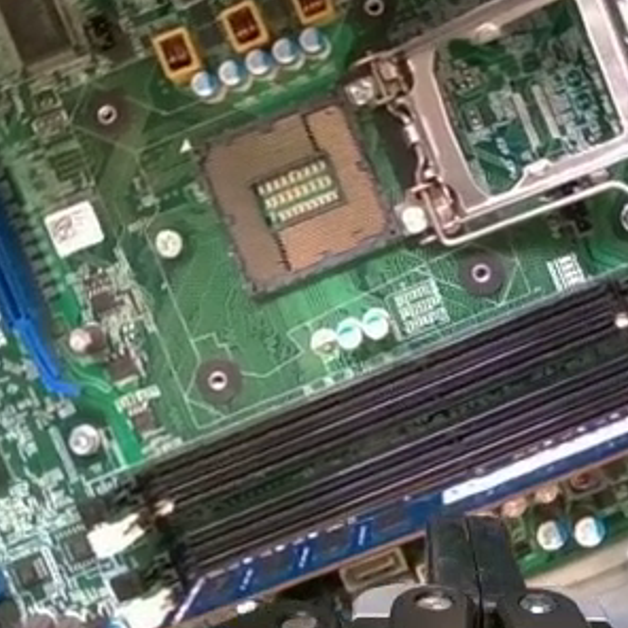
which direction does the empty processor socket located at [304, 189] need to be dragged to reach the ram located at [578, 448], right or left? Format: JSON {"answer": "right"}
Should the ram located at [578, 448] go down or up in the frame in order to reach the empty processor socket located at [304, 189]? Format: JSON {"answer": "up"}
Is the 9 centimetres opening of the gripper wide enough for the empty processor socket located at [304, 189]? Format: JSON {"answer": true}
